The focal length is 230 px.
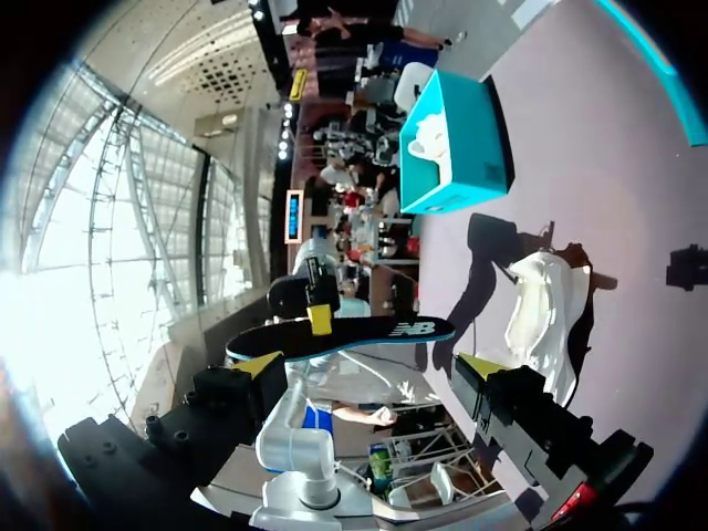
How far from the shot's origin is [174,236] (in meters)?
3.798

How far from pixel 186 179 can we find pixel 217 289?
2.960 m

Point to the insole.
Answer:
(344, 333)

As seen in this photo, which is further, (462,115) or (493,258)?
(493,258)

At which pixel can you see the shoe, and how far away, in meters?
(543, 309), 0.262 meters

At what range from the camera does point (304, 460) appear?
38.6 centimetres

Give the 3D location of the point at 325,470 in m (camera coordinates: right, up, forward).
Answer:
(-0.103, -0.465, 0.391)

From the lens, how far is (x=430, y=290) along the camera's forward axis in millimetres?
870

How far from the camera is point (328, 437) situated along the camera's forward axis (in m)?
0.444

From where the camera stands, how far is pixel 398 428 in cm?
190.1

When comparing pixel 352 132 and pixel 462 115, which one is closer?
pixel 462 115

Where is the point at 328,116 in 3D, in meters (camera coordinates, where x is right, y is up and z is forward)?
(-1.066, 3.972, 4.940)

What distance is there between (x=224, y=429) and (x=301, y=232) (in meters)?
7.027

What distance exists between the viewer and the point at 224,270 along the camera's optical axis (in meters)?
5.470

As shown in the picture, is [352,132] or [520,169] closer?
[520,169]

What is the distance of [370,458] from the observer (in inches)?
65.78

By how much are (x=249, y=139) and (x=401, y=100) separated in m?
5.729

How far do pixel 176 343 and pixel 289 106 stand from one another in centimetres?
632.2

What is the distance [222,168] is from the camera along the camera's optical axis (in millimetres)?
4909
